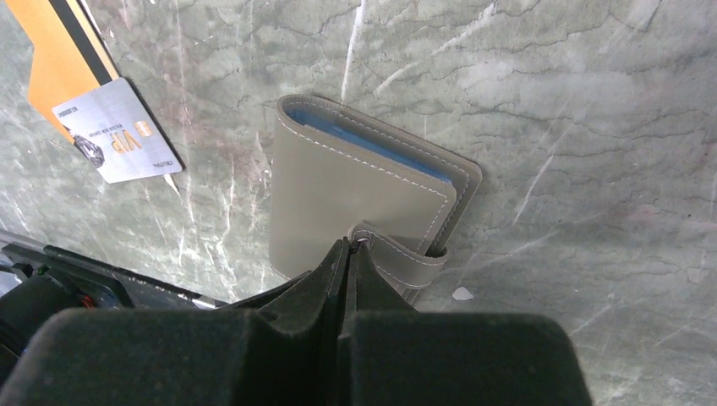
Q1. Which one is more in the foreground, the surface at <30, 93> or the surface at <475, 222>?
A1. That would be the surface at <475, 222>.

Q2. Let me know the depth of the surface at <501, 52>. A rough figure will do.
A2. About 11 cm from the camera.

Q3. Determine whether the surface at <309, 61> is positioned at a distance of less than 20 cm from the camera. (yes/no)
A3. Yes.

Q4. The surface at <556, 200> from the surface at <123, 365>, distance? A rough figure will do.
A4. Just about 13 cm.

